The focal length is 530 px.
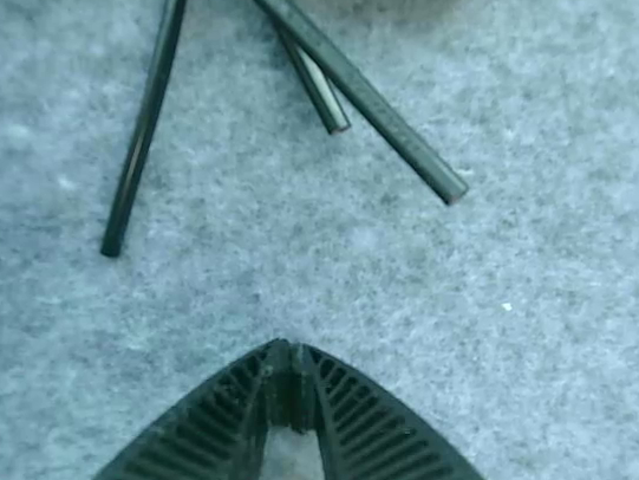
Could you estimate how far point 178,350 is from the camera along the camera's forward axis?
0.394 ft

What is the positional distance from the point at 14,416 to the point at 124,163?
60mm

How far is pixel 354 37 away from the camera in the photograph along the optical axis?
0.403 ft

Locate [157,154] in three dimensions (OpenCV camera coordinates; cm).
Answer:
(-3.6, -1.9, 11.9)

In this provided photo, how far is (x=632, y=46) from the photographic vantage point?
5.05 inches

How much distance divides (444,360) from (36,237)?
0.314 ft

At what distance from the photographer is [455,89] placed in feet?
0.409

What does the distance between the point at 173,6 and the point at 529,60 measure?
0.082 metres

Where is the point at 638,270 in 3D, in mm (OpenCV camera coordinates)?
(78, 7, 129)

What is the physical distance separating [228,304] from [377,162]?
4.7cm

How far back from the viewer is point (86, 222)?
118mm

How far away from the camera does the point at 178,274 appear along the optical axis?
0.394 ft

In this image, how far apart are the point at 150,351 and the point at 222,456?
40mm

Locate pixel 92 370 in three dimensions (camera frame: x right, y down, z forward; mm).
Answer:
(-50, 29, 119)

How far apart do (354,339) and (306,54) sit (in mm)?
64

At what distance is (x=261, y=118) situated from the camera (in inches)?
4.77

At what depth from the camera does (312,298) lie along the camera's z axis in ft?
0.402

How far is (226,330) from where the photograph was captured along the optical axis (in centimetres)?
12.1
